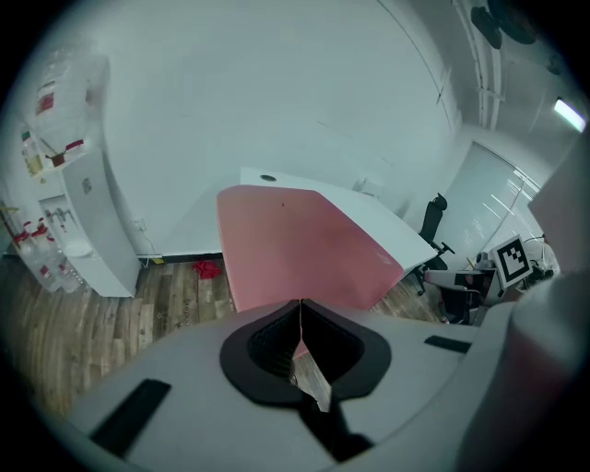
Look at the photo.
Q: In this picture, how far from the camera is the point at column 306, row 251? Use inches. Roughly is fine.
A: 10 inches
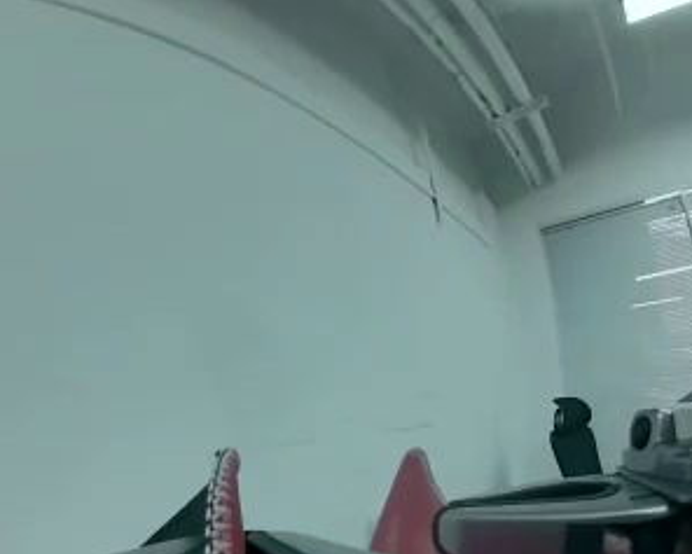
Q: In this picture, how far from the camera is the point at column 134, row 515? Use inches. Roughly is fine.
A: 17 inches
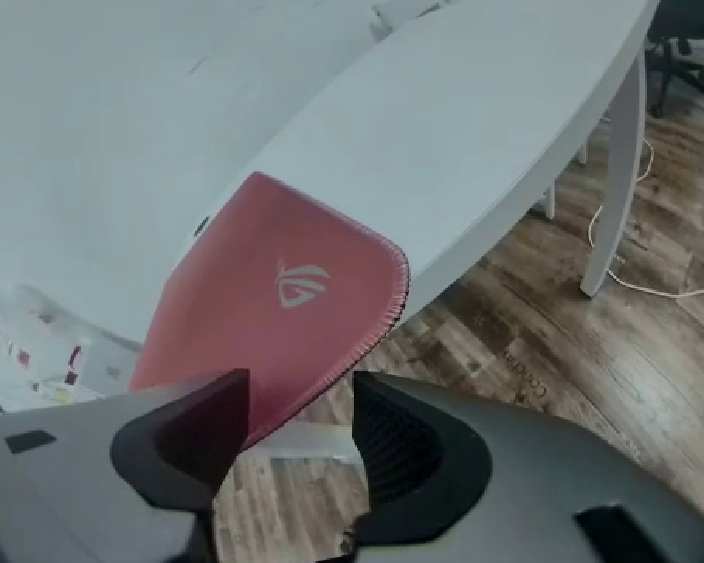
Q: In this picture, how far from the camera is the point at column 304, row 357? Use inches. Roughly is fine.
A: 4 inches
